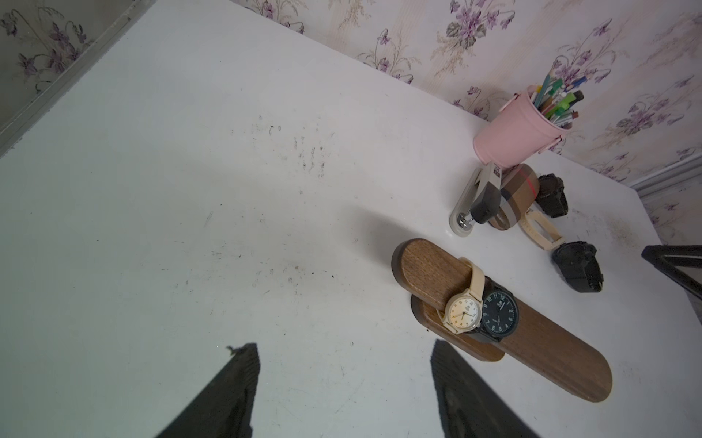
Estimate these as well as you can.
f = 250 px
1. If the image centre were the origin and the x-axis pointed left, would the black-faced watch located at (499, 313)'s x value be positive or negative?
negative
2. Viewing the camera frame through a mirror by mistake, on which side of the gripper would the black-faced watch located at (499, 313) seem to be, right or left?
left
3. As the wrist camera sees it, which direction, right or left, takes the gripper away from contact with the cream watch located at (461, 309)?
left
